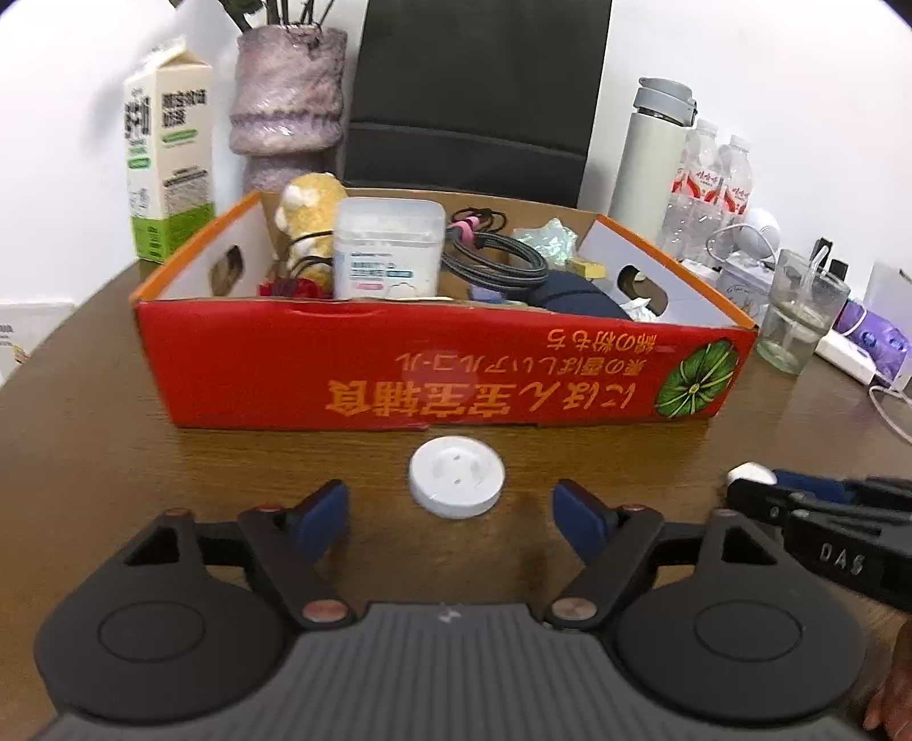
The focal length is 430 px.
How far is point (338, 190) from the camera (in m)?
0.29
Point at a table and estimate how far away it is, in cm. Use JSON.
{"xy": [114, 445], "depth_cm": 16.5}
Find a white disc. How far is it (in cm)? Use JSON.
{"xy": [457, 477], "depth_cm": 17.4}
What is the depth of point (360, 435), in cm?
19.8
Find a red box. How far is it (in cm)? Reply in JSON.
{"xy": [432, 365], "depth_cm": 17.8}
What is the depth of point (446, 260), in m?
0.27
